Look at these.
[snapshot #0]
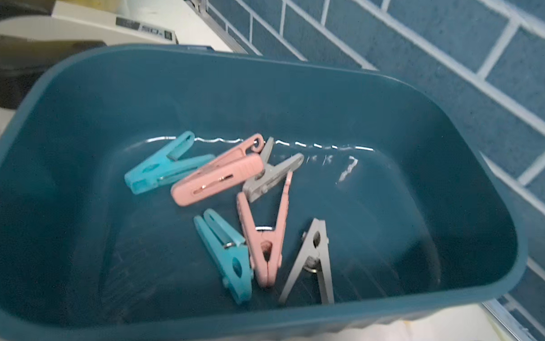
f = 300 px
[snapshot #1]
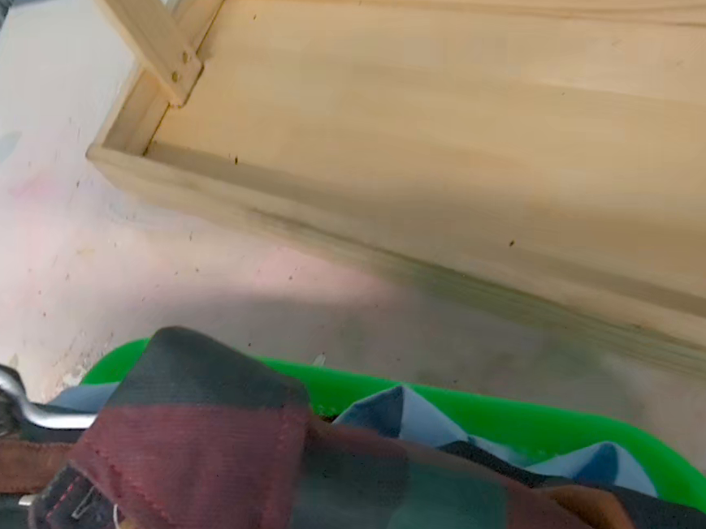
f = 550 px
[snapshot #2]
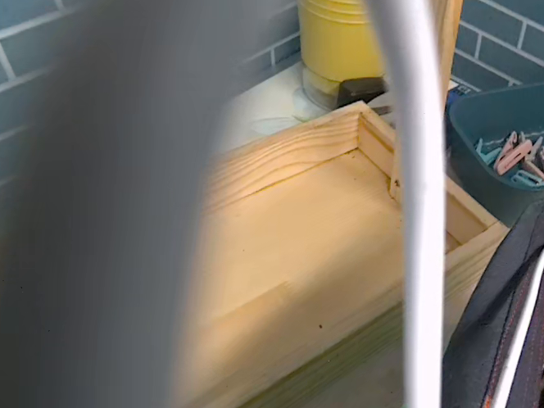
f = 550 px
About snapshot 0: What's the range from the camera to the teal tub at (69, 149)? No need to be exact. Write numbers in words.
one hundred seventy-two millimetres

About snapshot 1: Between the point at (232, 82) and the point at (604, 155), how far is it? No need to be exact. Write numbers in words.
three hundred twenty-six millimetres

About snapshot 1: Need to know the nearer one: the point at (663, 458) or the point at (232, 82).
the point at (663, 458)

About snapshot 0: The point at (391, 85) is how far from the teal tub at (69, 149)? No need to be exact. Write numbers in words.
two hundred one millimetres

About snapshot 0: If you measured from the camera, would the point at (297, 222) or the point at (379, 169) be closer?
the point at (297, 222)

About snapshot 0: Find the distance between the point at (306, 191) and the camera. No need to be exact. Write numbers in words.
two hundred twenty-four millimetres

